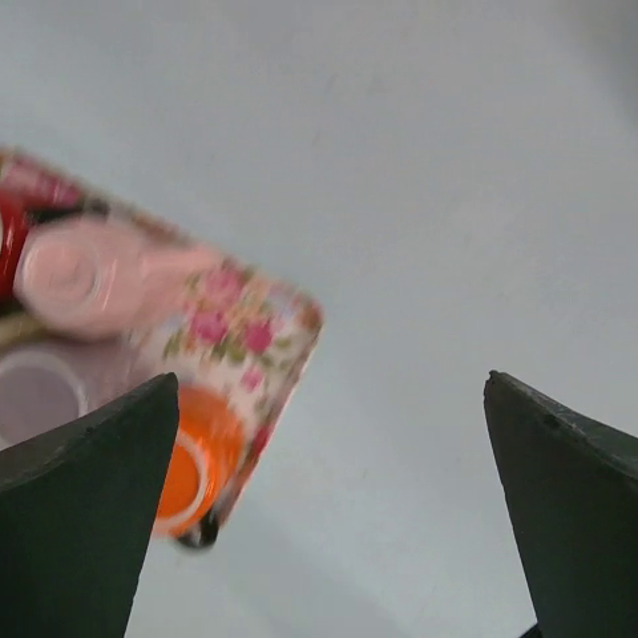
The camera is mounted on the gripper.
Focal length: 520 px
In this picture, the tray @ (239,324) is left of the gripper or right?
left

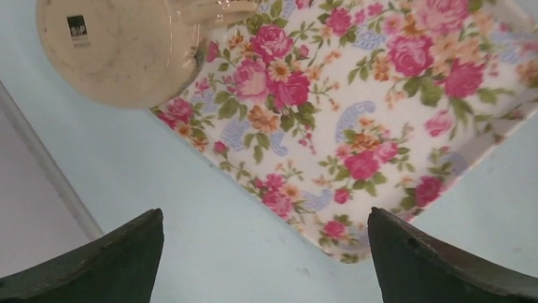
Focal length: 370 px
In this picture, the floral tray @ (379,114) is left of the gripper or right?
right

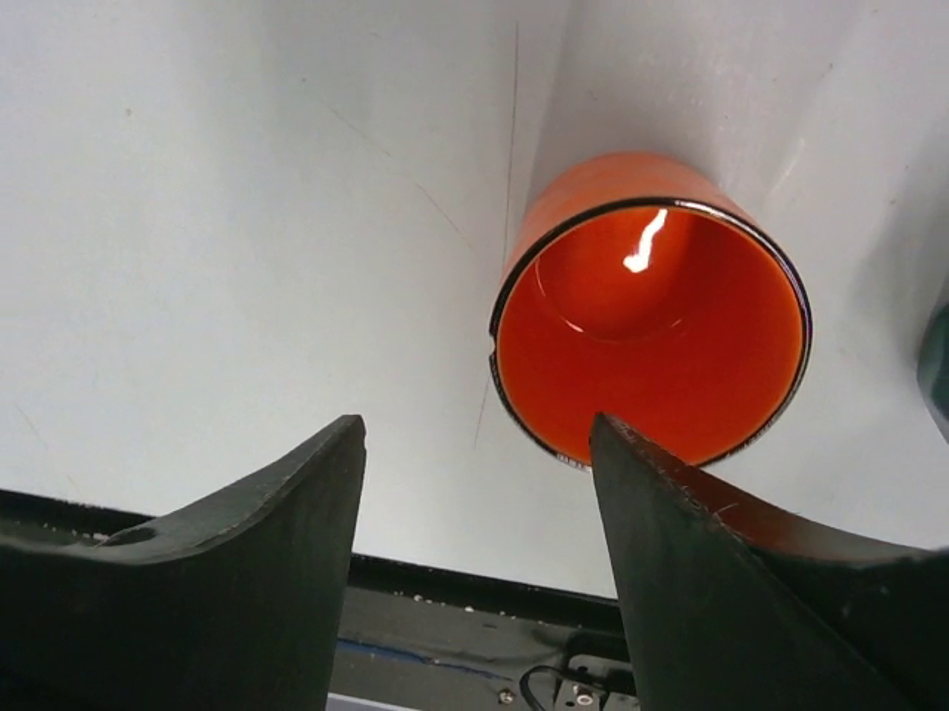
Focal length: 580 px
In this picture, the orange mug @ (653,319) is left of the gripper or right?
right

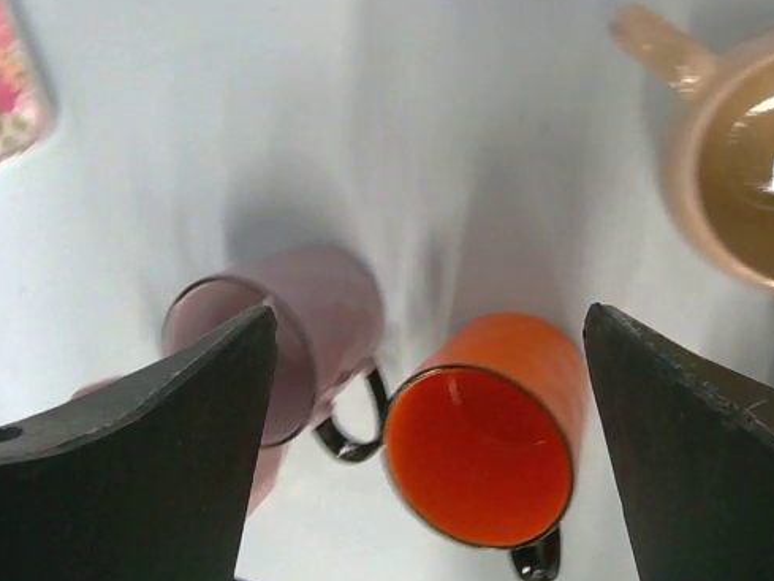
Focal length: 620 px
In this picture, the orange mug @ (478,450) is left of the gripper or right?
right

